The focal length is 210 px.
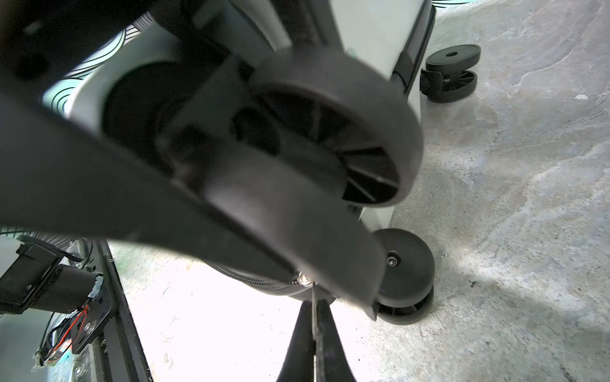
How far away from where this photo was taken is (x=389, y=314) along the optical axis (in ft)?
0.556

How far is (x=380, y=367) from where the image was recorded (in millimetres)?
161

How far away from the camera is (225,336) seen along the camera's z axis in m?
0.238

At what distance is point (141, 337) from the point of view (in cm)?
29.2

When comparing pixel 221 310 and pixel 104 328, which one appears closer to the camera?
pixel 221 310

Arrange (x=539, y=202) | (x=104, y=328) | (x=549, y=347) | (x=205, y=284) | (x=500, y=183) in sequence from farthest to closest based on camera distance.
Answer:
(x=104, y=328) > (x=205, y=284) > (x=500, y=183) > (x=539, y=202) > (x=549, y=347)

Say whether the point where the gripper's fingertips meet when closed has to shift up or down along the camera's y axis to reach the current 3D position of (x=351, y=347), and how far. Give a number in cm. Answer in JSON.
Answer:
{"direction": "down", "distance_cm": 7.0}

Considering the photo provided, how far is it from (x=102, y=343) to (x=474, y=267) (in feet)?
1.606

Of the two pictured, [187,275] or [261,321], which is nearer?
[261,321]

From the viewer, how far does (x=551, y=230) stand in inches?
6.52

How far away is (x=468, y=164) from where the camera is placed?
22.2 centimetres

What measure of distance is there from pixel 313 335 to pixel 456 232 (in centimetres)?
17.6

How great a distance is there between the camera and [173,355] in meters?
0.252

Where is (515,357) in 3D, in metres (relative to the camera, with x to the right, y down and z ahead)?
(0.132, 0.101, 0.138)

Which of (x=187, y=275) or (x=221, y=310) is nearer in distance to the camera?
(x=221, y=310)

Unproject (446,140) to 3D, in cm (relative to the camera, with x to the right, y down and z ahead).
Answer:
(15.8, -5.2, 24.9)

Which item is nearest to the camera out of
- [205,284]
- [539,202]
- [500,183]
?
[539,202]

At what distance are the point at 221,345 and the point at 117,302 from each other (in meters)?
0.256

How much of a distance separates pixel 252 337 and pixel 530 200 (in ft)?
0.938

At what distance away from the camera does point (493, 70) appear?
27.9 centimetres

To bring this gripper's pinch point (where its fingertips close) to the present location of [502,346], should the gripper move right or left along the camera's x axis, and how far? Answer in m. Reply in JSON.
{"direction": "right", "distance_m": 0.127}

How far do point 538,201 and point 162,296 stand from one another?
1.496ft

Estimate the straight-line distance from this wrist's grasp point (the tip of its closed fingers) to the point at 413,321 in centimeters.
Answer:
11.5

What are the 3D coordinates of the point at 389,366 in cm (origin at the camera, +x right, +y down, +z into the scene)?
(5.9, 12.3, 16.0)

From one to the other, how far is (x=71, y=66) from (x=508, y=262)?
24.6 cm

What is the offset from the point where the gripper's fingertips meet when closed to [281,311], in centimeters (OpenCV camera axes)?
(-3.1, 7.0, 13.1)

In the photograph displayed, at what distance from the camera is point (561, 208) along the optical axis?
0.560ft
